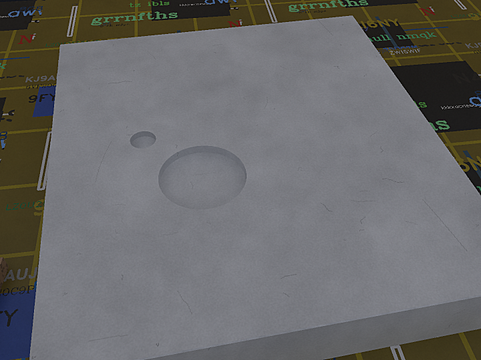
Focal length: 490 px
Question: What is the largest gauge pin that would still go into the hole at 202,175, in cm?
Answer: 4.2

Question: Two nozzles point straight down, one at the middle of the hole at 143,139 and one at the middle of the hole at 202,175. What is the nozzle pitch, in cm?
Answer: 4.1

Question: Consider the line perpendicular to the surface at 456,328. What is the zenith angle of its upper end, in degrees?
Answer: 90

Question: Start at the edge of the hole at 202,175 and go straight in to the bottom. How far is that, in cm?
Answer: 0.5

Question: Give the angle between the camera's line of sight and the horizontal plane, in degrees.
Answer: 47

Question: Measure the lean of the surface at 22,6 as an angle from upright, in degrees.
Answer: 90

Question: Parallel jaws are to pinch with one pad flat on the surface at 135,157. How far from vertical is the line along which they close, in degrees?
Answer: 0

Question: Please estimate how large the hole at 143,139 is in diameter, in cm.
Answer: 1.3

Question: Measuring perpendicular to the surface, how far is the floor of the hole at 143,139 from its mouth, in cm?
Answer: 0.4

